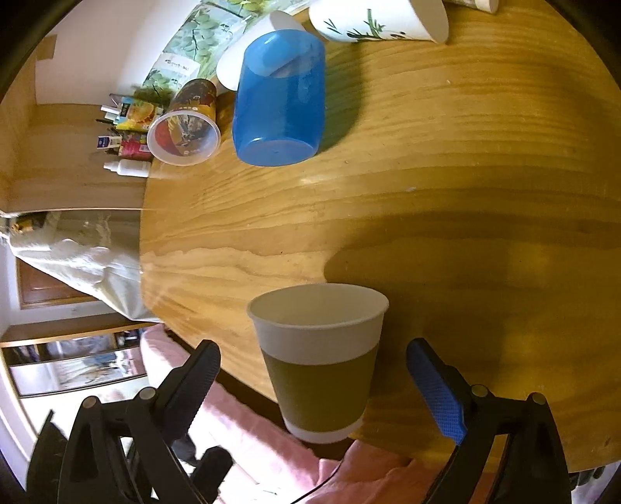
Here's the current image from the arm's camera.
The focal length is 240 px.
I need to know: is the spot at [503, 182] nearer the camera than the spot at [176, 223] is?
Yes
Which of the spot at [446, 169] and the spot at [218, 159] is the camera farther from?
The spot at [218, 159]
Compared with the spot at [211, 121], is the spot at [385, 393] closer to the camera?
Yes
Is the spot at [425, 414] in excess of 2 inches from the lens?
Yes
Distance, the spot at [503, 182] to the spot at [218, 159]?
10.7 inches
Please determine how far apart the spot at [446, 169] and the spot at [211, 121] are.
9.1 inches
